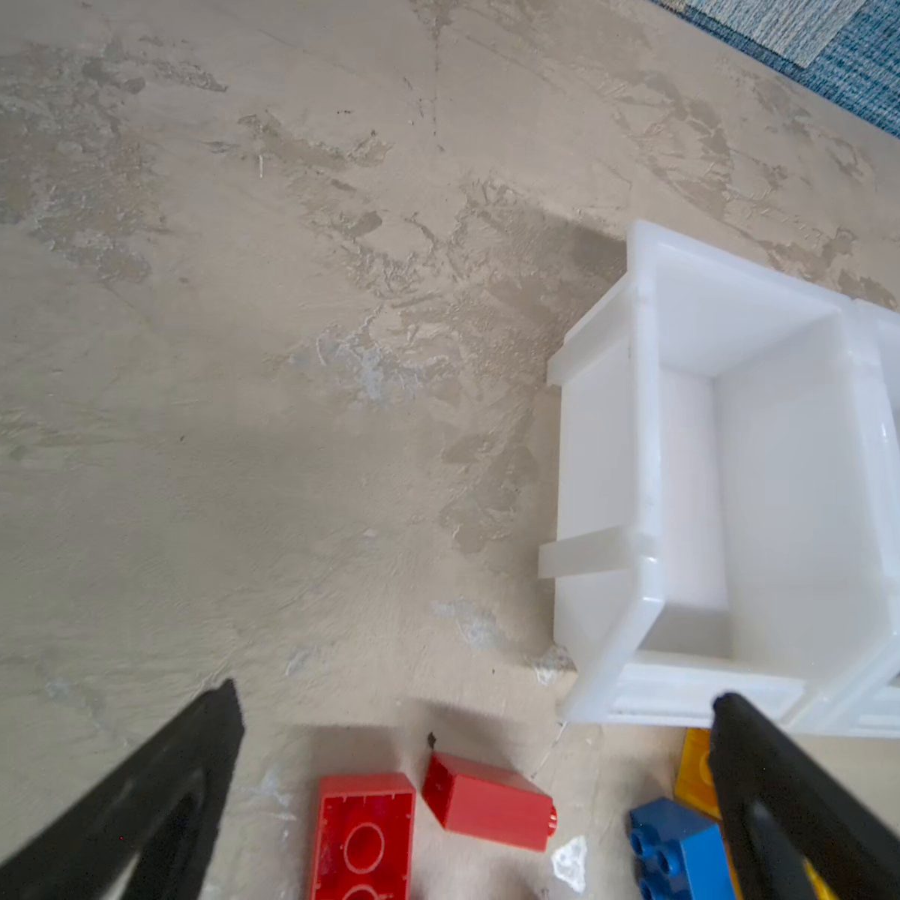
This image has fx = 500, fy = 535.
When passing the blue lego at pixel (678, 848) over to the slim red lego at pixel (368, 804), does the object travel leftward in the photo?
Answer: yes
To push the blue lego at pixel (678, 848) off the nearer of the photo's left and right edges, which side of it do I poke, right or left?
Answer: left
